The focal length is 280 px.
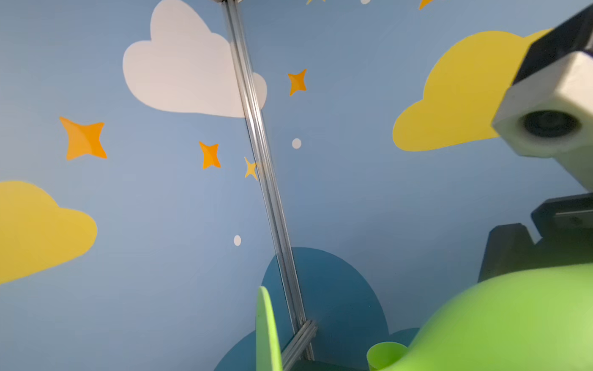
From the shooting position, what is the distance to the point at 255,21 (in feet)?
2.488

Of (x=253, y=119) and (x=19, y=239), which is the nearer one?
(x=19, y=239)

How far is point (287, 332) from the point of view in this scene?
791 millimetres

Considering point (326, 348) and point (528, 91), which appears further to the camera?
point (326, 348)

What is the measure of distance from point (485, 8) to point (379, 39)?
0.175m

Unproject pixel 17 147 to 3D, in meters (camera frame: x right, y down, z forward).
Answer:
(-0.343, -0.043, 0.339)

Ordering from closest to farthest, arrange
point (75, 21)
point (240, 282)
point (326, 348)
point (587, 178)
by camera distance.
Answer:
point (587, 178) → point (75, 21) → point (240, 282) → point (326, 348)

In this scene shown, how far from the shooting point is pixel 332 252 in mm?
758

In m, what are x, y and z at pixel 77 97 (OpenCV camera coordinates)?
(-0.316, -0.115, 0.412)

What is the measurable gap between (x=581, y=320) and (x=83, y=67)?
56.3 cm

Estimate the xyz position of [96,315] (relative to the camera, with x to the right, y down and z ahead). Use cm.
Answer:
(-29.0, 17.4, 37.0)

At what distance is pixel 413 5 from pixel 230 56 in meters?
0.408

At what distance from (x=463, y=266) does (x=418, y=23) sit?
1.531ft

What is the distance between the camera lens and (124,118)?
469mm

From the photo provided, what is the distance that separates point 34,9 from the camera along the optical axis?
39.1 centimetres

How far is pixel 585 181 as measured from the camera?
0.179 m

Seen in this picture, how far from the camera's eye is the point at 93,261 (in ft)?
1.256

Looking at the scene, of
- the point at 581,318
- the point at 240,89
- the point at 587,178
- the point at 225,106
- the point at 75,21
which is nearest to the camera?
the point at 581,318

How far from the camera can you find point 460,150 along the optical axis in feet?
1.982

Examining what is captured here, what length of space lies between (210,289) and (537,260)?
53.6cm

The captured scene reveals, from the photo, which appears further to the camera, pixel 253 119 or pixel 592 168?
pixel 253 119

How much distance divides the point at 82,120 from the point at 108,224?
0.474ft

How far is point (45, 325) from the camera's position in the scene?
0.318 metres
